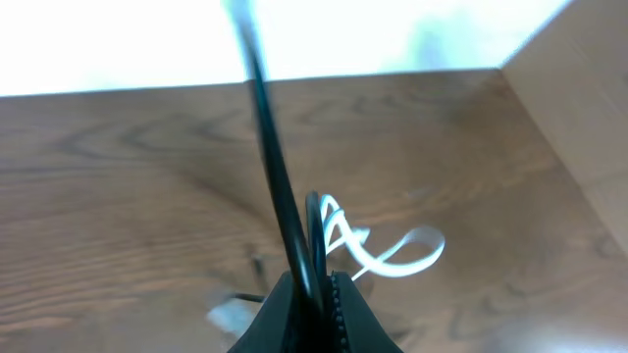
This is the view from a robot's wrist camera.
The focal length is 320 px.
depth at pixel (356, 74) = 74.7 centimeters
pixel (282, 98) z-depth = 64.8 centimeters
sensor-to-pixel (479, 207) distance = 68.7 centimeters
farther item, pixel (98, 69) vs pixel (328, 147) = Pixel (328, 147)
3D distance between pixel (211, 199) and pixel (282, 98) = 25.8 centimeters
